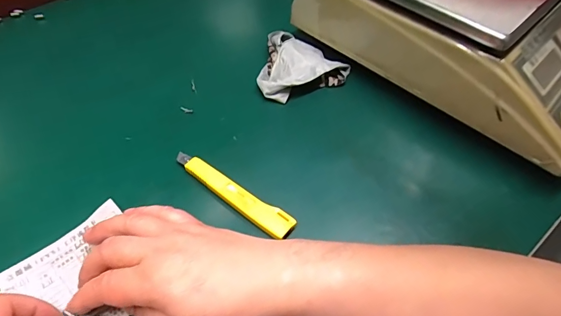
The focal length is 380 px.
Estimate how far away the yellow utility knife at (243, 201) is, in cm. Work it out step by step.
Edge pixels: (176, 156), (290, 232)
Actual size parallel to the image plane: about 11.9 cm
Size in pixels = sqrt((290 - 176)^2 + (232 - 156)^2) = 137 px
Distance from the camera = focal length * actual size / size in pixels = 380 * 11.9 / 137 = 33.0 cm
